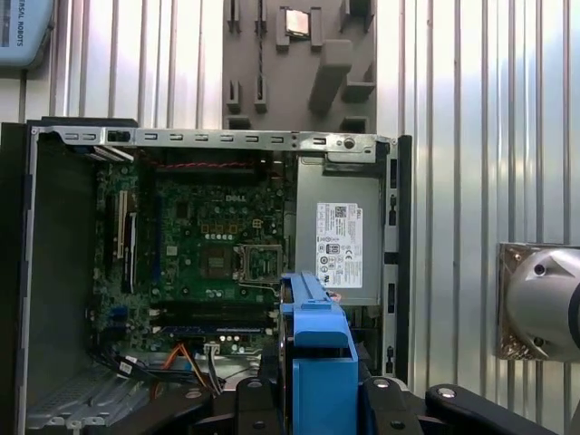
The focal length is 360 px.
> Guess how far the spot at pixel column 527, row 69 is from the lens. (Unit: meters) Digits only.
0.507
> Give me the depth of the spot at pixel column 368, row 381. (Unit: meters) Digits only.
0.116
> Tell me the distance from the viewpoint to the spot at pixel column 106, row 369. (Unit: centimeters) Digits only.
44.7
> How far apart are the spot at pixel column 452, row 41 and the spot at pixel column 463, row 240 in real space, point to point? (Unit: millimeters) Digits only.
283
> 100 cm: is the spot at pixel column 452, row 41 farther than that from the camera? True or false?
False
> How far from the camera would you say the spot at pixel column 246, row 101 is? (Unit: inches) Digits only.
19.1
